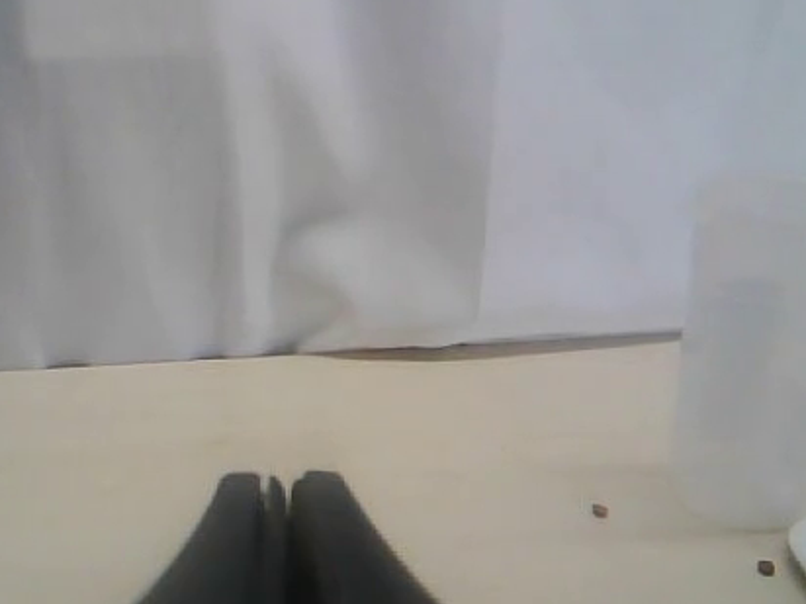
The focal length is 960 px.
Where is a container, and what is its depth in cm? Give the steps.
Position in the image: (767, 356)
Endpoints: (746, 529), (796, 175)
Size in the image = sqrt((796 - 746)^2 + (529 - 175)^2) = 358 px
Actual size ≈ 18.4 cm
Distance from the camera = focal length * actual size / size in the image = 960 * 18.4 / 358 = 49.3 cm
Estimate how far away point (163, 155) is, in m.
0.660
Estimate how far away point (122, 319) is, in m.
0.713
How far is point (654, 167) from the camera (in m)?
0.682
